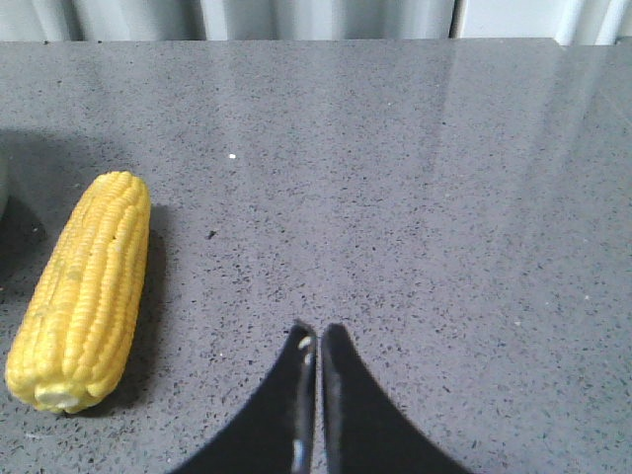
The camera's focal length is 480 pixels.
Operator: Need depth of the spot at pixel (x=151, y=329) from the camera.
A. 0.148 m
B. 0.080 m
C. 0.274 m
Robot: C
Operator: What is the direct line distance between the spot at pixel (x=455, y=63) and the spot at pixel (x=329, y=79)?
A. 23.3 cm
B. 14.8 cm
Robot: B
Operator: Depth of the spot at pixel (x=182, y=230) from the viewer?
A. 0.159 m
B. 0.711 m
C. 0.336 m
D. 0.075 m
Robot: C
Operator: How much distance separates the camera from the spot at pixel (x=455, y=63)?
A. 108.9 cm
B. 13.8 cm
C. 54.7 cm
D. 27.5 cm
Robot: C
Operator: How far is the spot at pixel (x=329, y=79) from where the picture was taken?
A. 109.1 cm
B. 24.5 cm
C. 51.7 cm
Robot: C
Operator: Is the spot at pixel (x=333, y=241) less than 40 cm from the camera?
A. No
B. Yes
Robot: B
